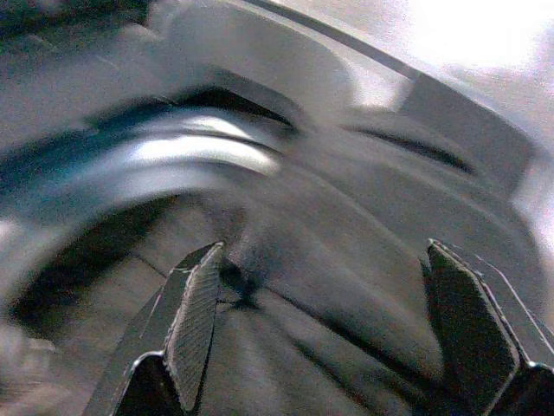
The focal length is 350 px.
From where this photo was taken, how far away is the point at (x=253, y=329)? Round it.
0.11 m
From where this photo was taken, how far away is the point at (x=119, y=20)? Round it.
0.33 m
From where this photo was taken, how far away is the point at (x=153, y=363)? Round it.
0.07 m
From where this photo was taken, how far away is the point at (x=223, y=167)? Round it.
0.45 m
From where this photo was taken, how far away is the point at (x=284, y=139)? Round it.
0.39 m
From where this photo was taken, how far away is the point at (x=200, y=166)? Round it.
0.45 m
